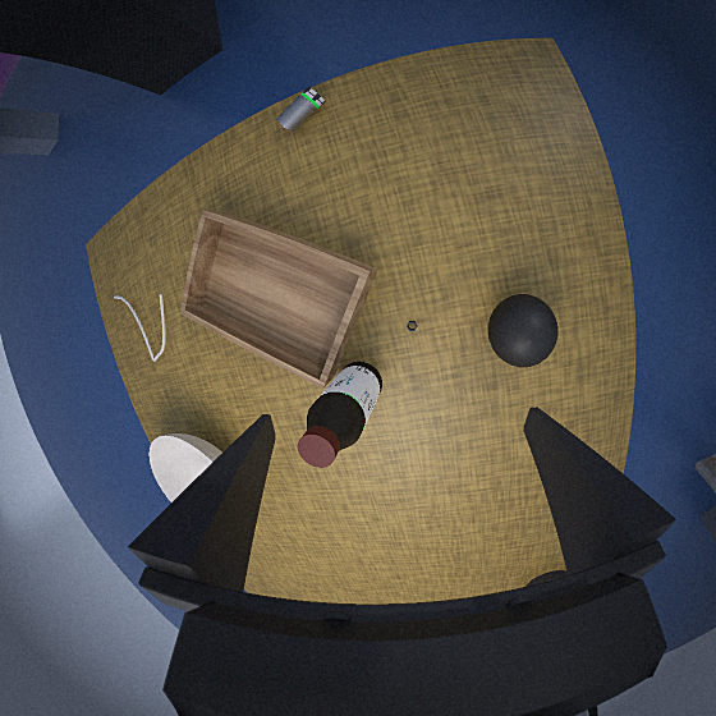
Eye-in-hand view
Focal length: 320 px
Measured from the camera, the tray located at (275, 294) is 34.5 centimetres away.
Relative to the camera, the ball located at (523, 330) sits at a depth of 23.3 centimetres.
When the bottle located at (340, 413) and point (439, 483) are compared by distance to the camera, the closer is the bottle located at (340, 413).
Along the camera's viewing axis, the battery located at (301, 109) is 25.2 centimetres out.
